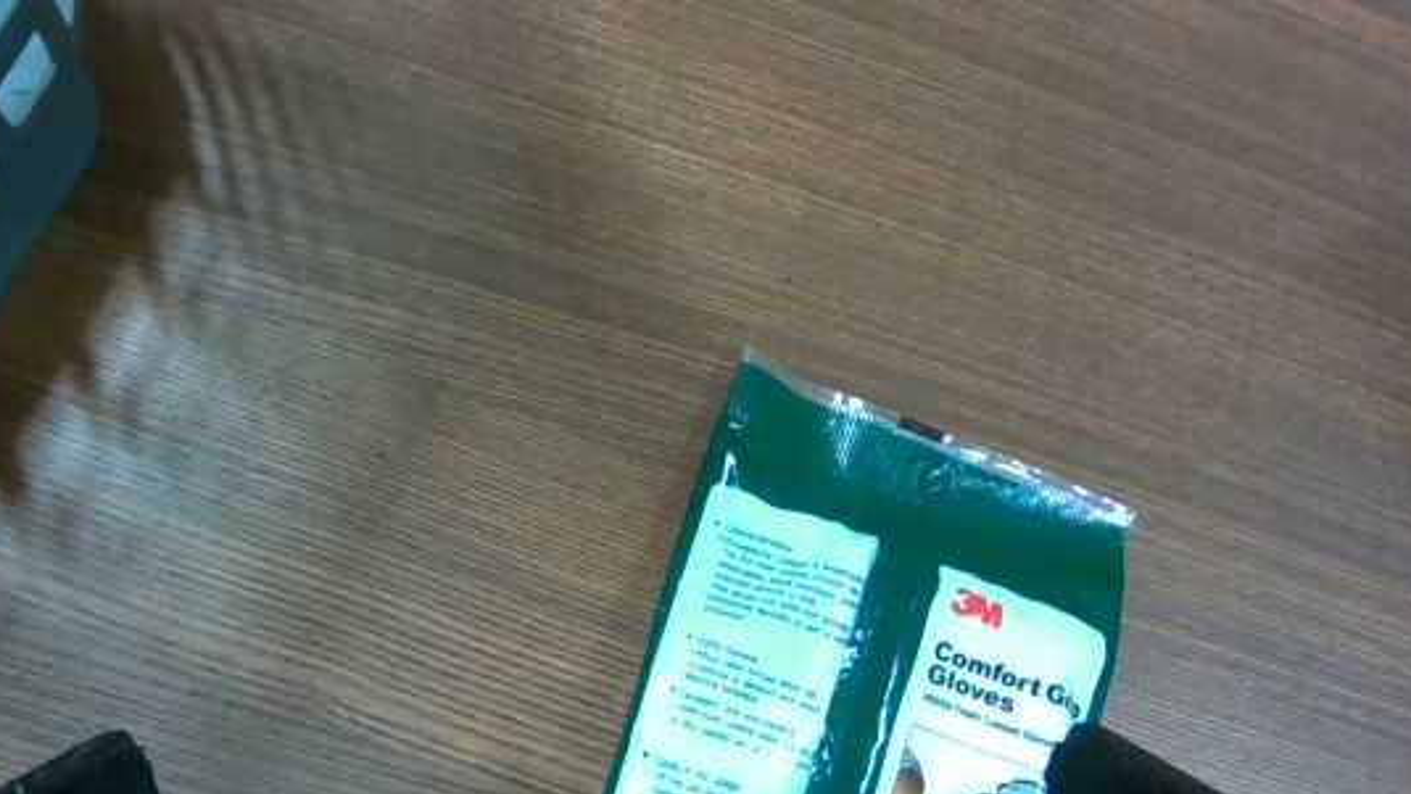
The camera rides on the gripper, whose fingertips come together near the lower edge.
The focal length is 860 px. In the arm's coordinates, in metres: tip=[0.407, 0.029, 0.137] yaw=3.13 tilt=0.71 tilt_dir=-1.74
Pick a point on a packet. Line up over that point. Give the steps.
Packet: pixel (879, 663)
Where the gripper would land: (532, 723)
Error right in the picture ≈ 0.096 m
Error up in the picture ≈ 0.017 m
Picture right, in the arm's axes = (cos(yaw), sin(yaw)) = (cos(3.13), sin(3.13)) = (-1.000, 0.012)
Picture up, in the arm's axes = (-sin(yaw), cos(yaw)) = (-0.012, -1.000)
Move = error right · picture right + error up · picture up = 0.096 · (-1.000, 0.012) + 0.017 · (-0.012, -1.000) = (-0.096, -0.016) m
Goal = tip + move = (0.407, 0.029) + (-0.096, -0.016) = (0.311, 0.013) m
Distance to move = √((-0.096)² + (-0.016)²) = 0.097 m
Lined up before the move (within 0.02 m)? 0.097 ≥ 0.02, so no
